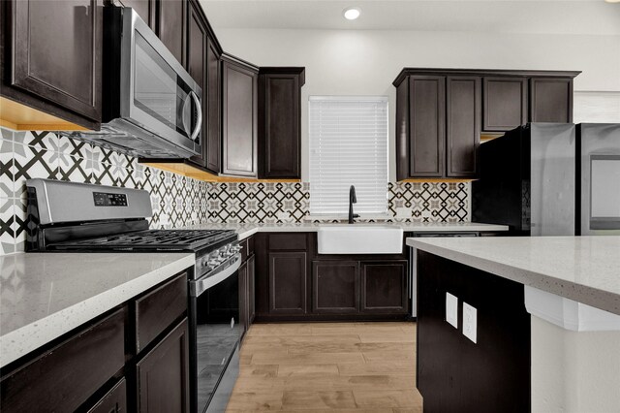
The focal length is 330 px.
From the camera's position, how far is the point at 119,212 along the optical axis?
1679mm

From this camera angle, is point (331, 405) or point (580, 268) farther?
point (331, 405)

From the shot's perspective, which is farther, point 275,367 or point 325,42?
point 325,42

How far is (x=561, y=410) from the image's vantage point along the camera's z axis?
70 cm

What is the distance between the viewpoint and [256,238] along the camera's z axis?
2.89 meters

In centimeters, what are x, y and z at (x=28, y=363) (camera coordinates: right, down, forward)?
(-41, 23, 48)

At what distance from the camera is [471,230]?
2814 mm

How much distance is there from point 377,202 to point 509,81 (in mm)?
1689

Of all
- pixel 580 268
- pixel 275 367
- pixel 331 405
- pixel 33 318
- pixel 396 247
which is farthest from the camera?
pixel 396 247

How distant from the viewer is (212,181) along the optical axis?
11.1ft

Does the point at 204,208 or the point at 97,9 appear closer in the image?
the point at 97,9

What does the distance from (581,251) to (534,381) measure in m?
0.47

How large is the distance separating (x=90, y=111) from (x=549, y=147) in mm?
3108

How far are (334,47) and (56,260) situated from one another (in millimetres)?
3241

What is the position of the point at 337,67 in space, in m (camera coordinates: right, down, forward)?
(0.29, -1.47, 3.48)

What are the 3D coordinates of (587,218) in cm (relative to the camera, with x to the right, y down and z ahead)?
(227, 10, 268)

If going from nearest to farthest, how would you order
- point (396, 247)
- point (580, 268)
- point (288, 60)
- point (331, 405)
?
1. point (580, 268)
2. point (331, 405)
3. point (396, 247)
4. point (288, 60)

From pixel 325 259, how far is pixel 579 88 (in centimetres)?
337

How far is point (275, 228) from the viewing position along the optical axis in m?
2.87

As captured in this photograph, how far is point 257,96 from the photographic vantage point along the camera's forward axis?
10.0 ft

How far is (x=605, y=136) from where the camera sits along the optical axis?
8.84 ft

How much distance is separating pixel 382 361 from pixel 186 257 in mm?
1634

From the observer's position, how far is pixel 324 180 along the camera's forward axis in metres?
3.52
